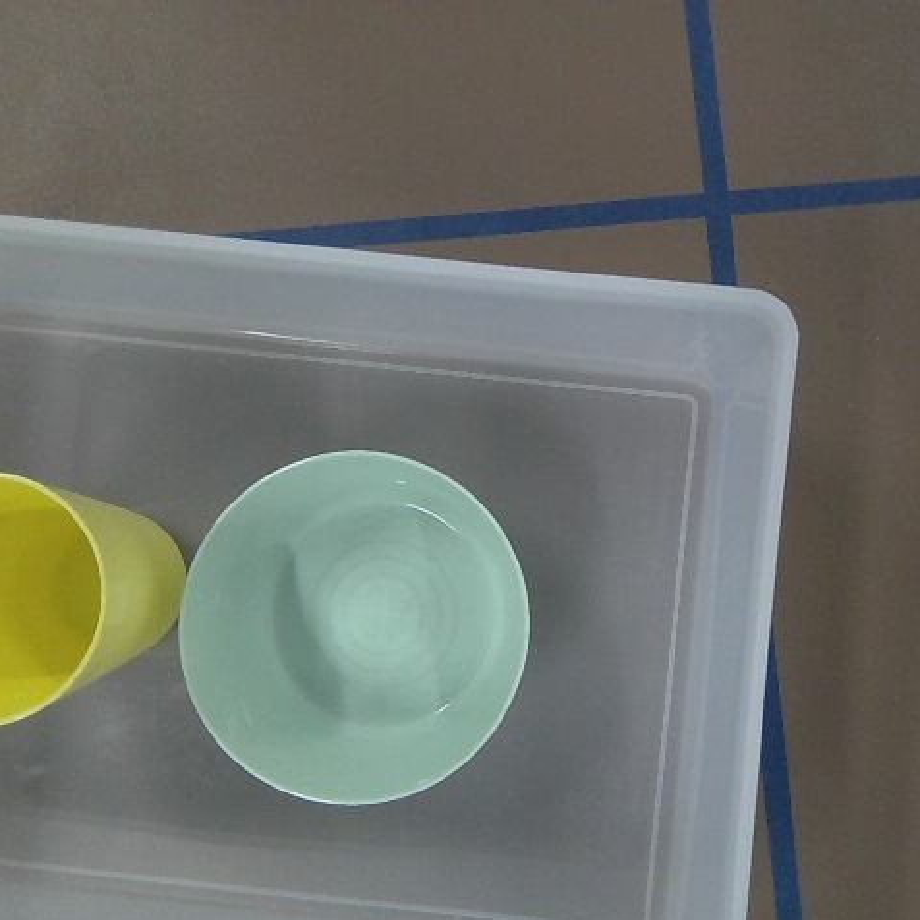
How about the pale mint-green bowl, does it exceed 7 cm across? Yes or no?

Yes

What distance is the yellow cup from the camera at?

Estimated at 34.9 cm.

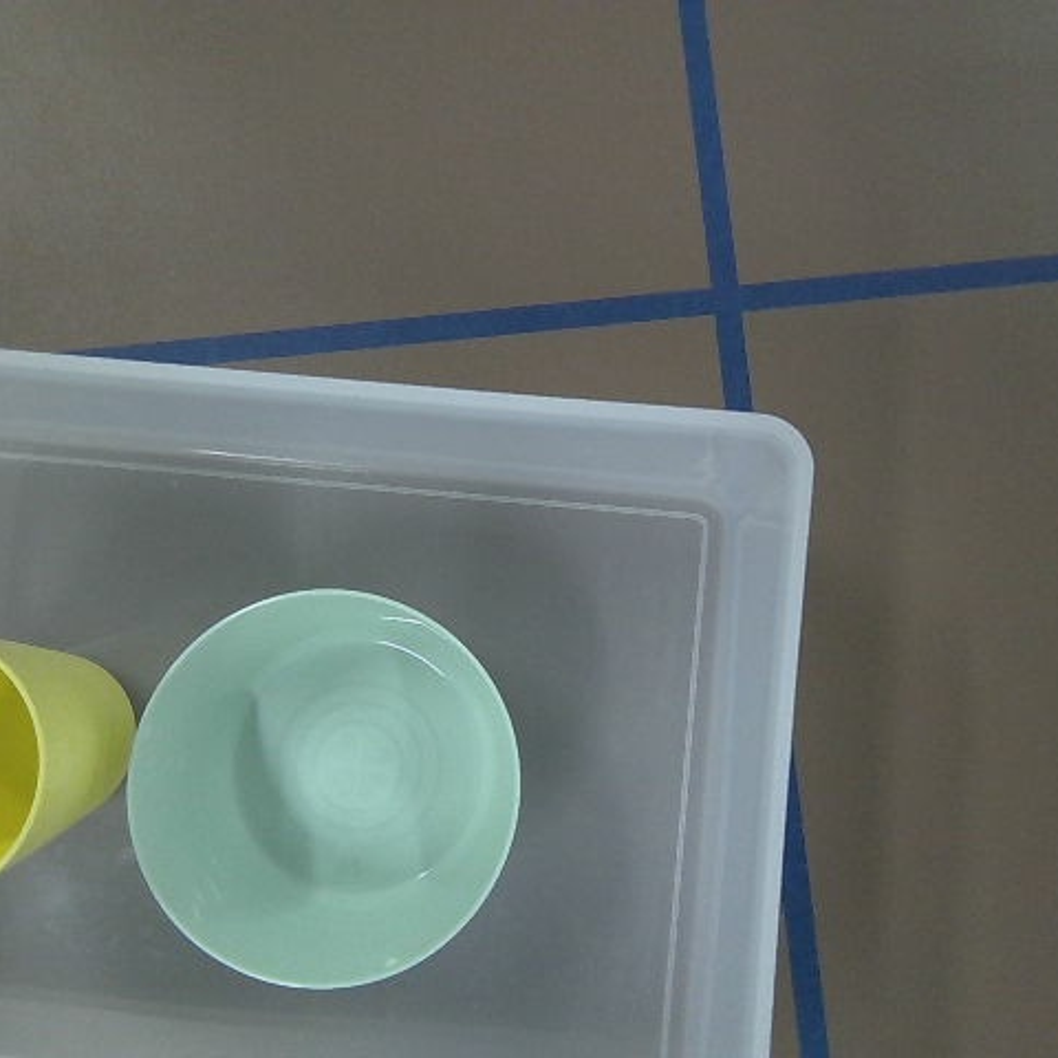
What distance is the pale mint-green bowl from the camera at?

Estimated at 35.9 cm.

